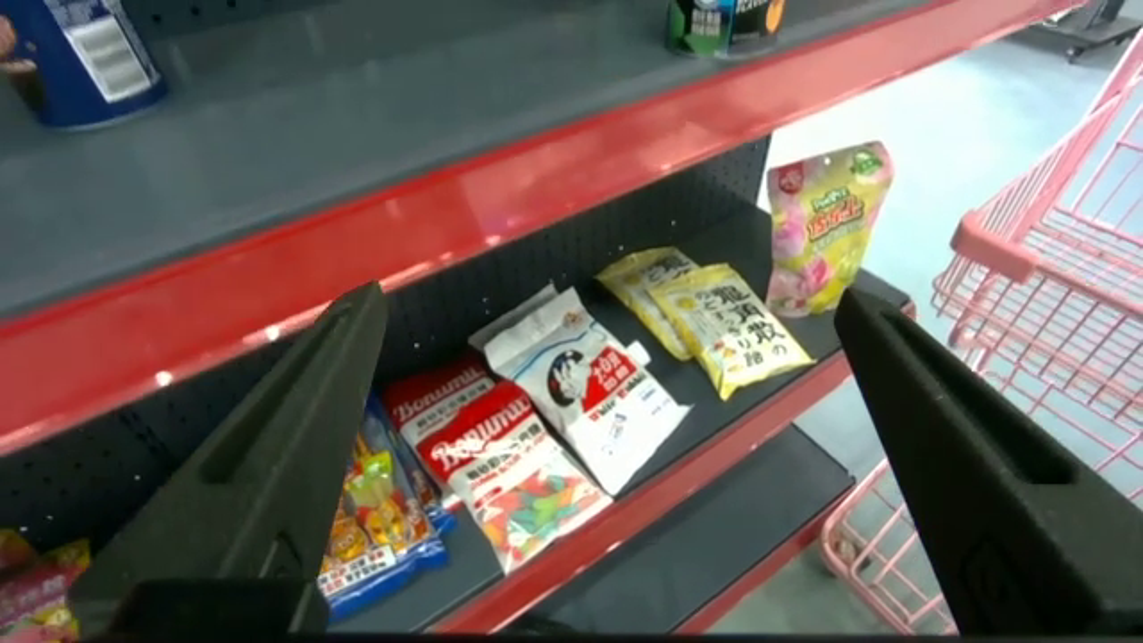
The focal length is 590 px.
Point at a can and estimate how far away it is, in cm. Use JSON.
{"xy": [700, 34], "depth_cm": 32.4}
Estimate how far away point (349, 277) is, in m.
0.250
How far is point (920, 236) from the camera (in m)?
1.781
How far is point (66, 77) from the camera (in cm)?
29.4
